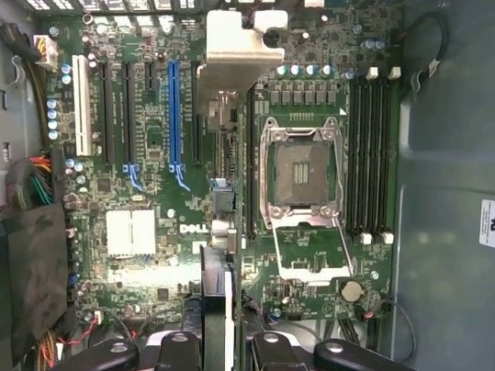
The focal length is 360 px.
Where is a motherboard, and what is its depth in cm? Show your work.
Pixel: (149, 163)
Edges: (65, 171), (396, 153)
Apparent span = √((396 − 65)² + (171 − 153)²) = 331 px
Actual span ≈ 30.3 cm
Depth = focal length × actual span / apparent span = 360 × 30.3 / 331 = 33.0 cm
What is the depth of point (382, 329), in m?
0.361
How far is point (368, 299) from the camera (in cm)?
35.0
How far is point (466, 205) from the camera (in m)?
0.252
